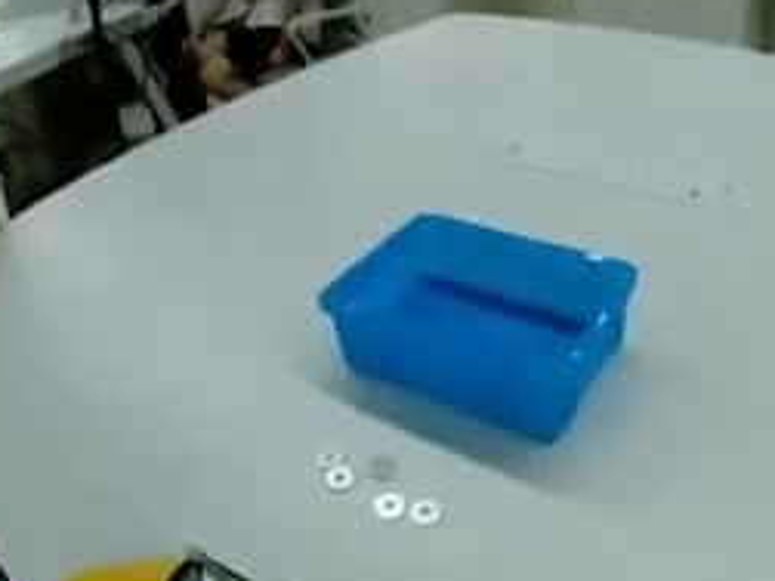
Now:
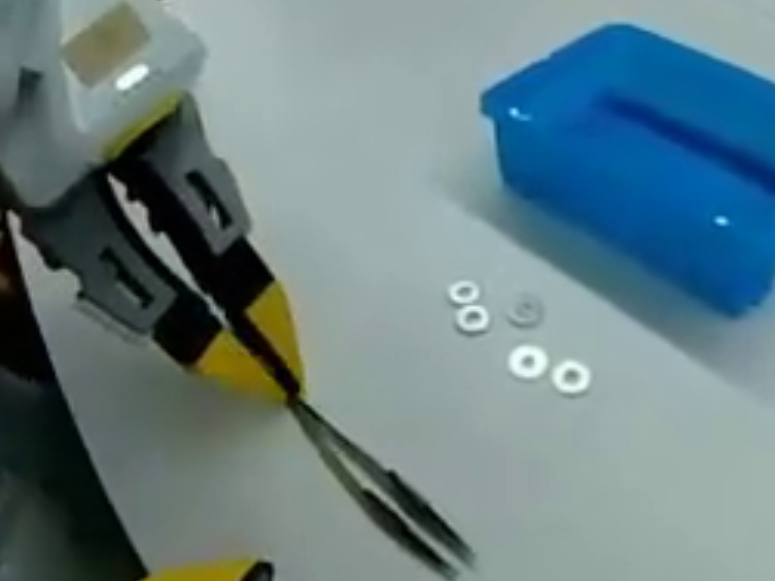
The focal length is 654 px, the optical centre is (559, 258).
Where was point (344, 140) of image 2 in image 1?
[209, 342]
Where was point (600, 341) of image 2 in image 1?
[444, 481]
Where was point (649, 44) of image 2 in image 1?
[452, 229]
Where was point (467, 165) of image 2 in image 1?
[316, 353]
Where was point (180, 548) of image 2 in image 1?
out of view
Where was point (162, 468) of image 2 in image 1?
out of view
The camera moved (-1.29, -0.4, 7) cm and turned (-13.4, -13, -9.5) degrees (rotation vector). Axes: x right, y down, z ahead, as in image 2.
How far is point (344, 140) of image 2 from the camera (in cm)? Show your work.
In image 1: (209, 342)
Lens distortion: too large to triangulate
Depth by eye: about 38.4 cm
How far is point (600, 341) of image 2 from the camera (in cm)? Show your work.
In image 1: (444, 481)
Lens distortion: too large to triangulate
Depth by eye: about 28.0 cm
